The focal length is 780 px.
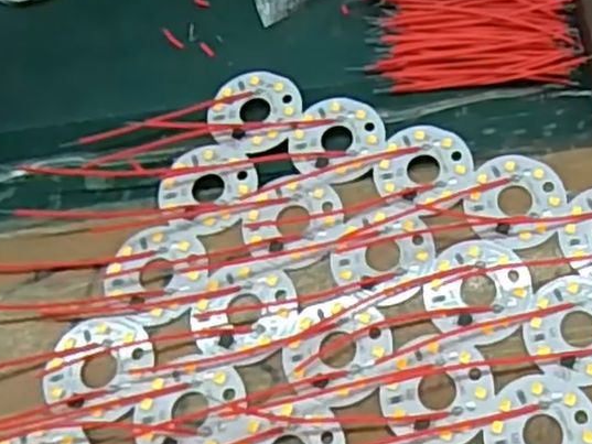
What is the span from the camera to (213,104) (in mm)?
271

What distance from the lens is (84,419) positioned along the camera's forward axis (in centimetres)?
23.6

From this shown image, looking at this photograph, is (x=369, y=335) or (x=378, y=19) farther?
(x=378, y=19)

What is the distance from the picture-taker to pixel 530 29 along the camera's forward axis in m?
0.251

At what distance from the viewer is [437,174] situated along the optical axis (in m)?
0.241

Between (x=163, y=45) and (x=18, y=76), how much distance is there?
0.052 metres

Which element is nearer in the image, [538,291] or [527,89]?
[538,291]

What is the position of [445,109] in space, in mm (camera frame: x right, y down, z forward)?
(49, -37, 253)

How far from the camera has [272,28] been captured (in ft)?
0.928

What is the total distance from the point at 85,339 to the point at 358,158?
3.80 inches

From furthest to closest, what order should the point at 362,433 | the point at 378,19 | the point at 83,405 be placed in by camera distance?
the point at 378,19 → the point at 83,405 → the point at 362,433

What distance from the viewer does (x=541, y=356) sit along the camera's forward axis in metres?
0.211

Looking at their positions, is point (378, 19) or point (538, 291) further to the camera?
point (378, 19)

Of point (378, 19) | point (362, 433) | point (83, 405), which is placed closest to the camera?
point (362, 433)

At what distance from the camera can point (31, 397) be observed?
24.5 centimetres

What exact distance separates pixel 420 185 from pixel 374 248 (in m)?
0.025

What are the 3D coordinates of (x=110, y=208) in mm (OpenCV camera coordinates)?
(-58, -5, 267)

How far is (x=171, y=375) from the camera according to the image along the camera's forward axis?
23.6cm

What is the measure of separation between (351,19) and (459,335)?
12.3 cm

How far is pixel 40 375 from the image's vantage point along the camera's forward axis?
24.6 cm

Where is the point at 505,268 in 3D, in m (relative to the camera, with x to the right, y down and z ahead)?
(0.061, 0.014, 0.224)

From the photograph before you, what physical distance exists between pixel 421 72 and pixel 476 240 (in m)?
0.065

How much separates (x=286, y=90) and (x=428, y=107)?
4.9cm
